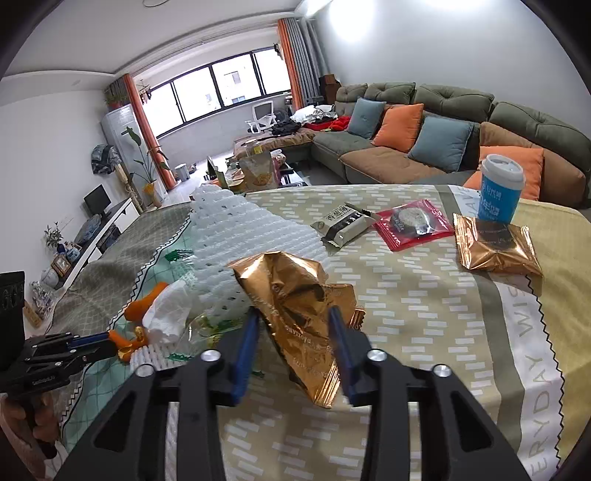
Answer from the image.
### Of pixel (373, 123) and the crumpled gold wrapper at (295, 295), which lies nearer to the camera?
crumpled gold wrapper at (295, 295)

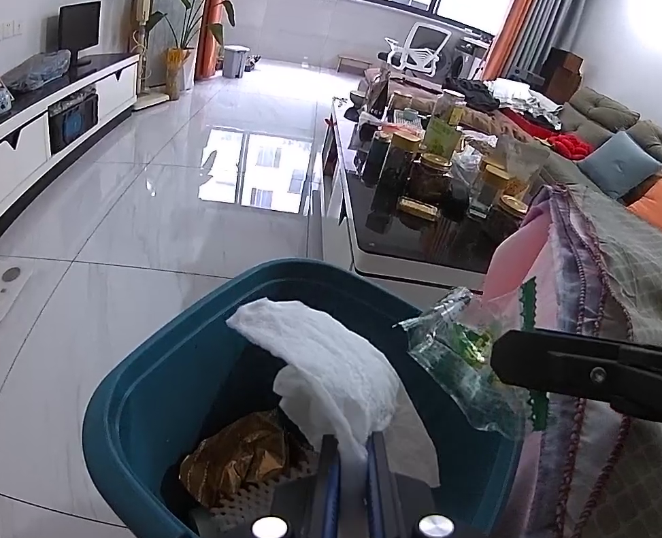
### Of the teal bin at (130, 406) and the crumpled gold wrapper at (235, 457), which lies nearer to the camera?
teal bin

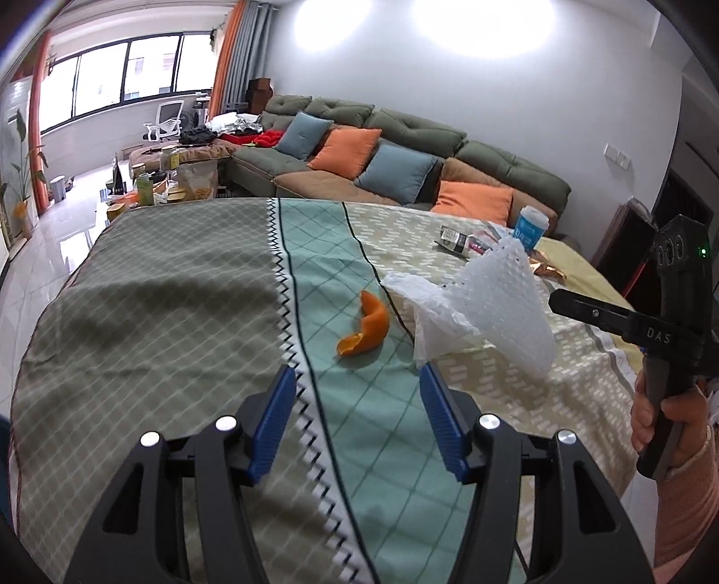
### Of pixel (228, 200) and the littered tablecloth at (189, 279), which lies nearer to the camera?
littered tablecloth at (189, 279)

